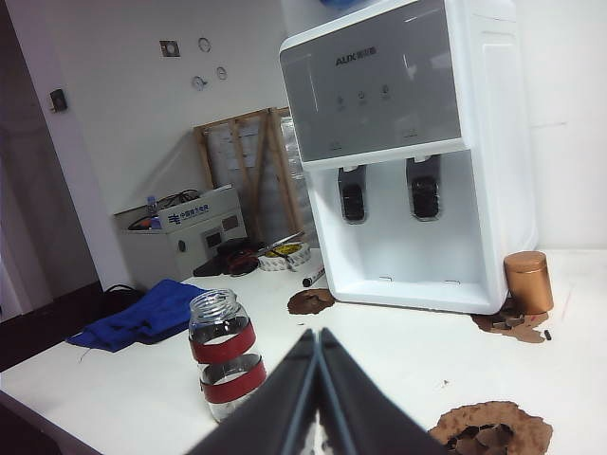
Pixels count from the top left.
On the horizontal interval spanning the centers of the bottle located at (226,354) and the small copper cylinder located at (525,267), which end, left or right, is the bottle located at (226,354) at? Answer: left
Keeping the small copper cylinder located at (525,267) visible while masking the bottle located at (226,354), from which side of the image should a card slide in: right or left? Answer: left
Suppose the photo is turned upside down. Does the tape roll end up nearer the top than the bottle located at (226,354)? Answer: no
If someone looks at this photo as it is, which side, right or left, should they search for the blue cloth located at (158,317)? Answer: left
